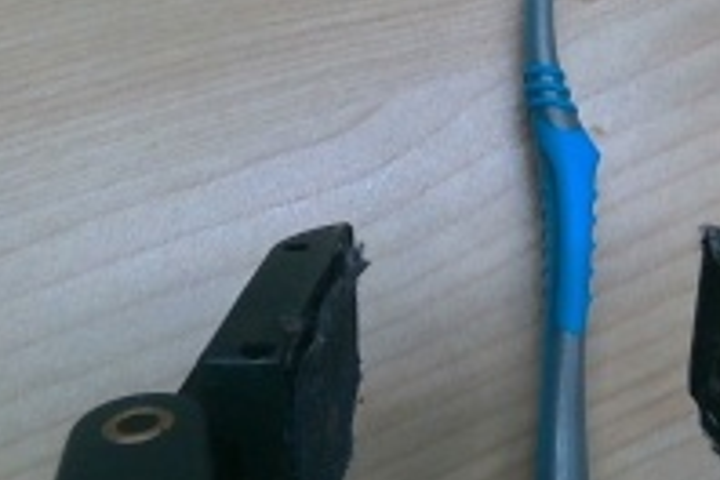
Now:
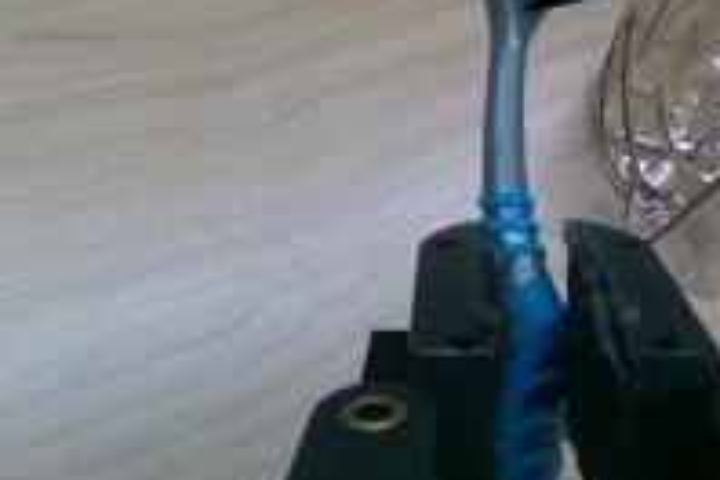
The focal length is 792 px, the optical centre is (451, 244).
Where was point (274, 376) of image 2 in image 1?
[401, 186]
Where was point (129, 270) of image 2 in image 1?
[221, 59]
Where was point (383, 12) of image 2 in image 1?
out of view
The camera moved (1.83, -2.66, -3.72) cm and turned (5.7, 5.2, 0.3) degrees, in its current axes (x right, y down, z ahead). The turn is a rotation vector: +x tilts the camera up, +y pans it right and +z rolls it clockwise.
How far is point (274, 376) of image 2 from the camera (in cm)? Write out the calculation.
In image 1: (401, 186)
Lens distortion: small
Corrected for the turn = (401, 186) rotated by (-5.7, -5.2, -0.3) degrees = (328, 265)
Shift in y = 265 - 376 = -111 px
Pixels from centre = 265 - 244 = 21 px
Depth = (focal length × move down - pixels from centre × move ahead) / shift = (792 × (-2.66) - 21 × (-3.72)) / (-111) = (-2106.72 - (-78.12)) / (-111) = -2028.6 / (-111) = 18.3 cm
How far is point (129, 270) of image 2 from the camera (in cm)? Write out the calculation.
In image 1: (221, 59)
Lens distortion: small
Corrected for the turn = (221, 59) rotated by (-5.7, -5.2, -0.3) degrees = (145, 138)
Shift in y = 138 - 270 = -132 px
Pixels from centre = 138 - 244 = -106 px
Depth = (focal length × move down - pixels from centre × move ahead) / shift = (792 × (-2.66) - (-106) × (-3.72)) / (-132) = (-2106.72 - 394.32) / (-132) = -2501.04 / (-132) = 18.9 cm
